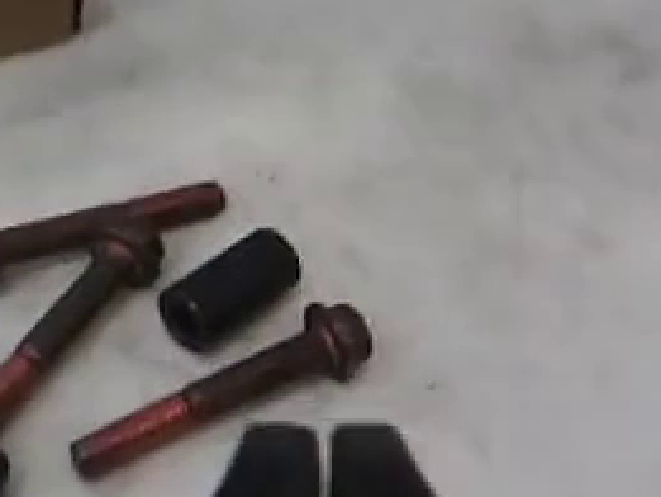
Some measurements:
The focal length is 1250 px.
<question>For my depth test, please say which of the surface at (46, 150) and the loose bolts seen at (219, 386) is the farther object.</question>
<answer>the surface at (46, 150)</answer>
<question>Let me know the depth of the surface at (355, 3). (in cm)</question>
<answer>41.4cm</answer>
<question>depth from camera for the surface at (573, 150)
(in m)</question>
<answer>0.377m</answer>
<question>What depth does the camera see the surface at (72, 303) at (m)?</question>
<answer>0.295m</answer>
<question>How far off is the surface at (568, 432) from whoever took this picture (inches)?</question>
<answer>11.9in</answer>
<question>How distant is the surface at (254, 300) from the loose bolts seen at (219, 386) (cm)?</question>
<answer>2.8cm</answer>
